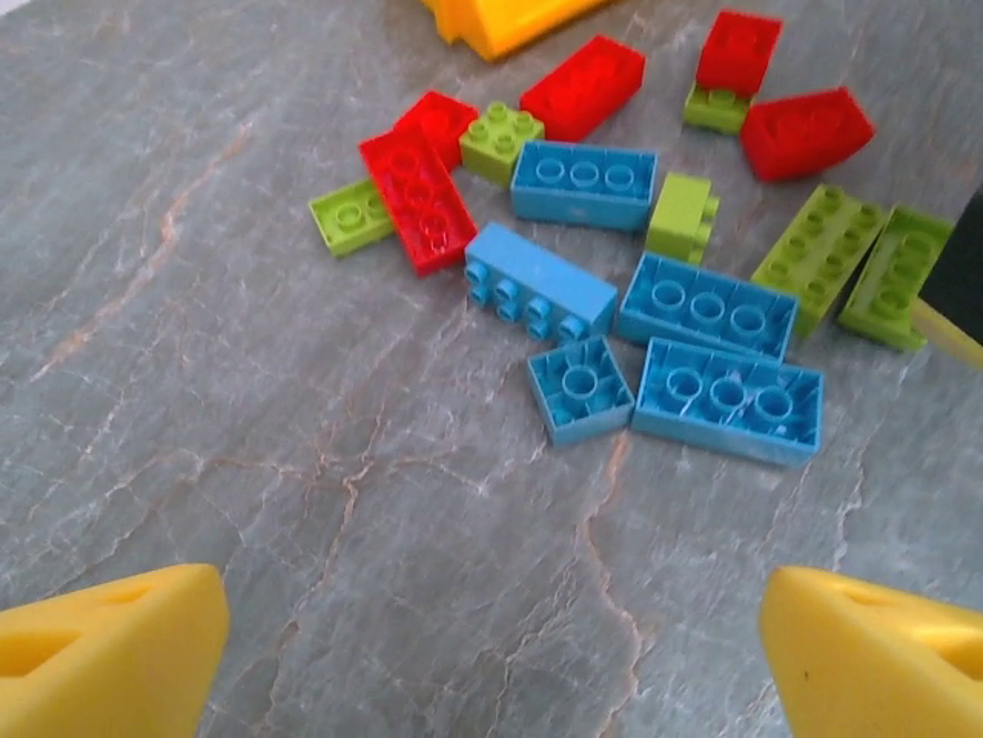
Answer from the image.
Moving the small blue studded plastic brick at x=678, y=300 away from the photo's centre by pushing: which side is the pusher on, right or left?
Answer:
left
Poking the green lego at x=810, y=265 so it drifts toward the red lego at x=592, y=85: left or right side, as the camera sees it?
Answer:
right
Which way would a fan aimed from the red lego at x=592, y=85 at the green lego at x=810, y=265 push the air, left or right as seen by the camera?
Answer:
right
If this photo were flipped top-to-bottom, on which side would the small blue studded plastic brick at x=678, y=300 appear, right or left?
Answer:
right
